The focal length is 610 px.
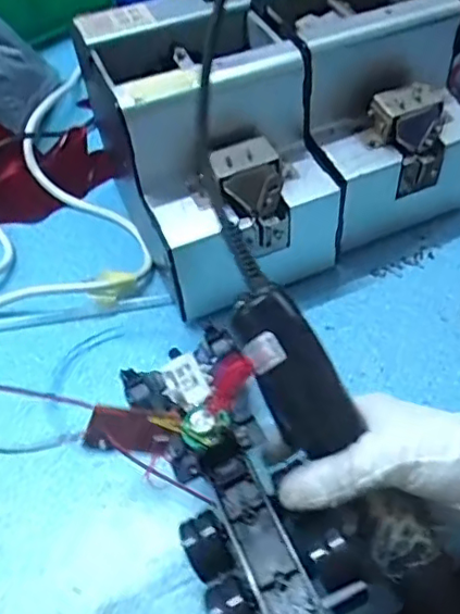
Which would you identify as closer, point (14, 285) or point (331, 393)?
point (331, 393)

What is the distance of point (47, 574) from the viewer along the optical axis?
34.4 cm

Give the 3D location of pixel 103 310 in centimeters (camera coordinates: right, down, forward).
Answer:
(-9.1, 0.3, 45.5)

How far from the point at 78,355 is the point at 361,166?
237mm

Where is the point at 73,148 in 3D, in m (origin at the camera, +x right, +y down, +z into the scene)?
(-0.133, -0.136, 0.541)

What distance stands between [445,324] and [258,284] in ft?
0.575

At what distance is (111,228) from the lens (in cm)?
51.0

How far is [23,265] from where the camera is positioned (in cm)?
49.4

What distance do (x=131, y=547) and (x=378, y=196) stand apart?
0.948 ft

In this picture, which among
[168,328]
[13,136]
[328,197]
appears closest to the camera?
[328,197]

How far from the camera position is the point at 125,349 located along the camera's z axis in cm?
44.0

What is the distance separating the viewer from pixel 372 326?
43.4cm

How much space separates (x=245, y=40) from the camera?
0.453 m

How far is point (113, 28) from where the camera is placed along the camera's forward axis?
0.420m

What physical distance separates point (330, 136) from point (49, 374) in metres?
0.259

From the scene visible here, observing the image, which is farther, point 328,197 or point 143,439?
point 328,197

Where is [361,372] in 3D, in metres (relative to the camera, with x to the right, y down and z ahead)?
(0.090, 0.044, 0.411)

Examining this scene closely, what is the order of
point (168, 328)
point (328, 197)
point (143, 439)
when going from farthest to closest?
point (168, 328), point (328, 197), point (143, 439)

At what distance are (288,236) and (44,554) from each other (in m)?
0.247

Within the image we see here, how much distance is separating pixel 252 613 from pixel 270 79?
31.5cm

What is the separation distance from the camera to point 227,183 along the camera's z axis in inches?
15.39

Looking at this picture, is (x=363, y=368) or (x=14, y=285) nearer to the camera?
(x=363, y=368)

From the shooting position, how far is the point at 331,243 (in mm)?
445
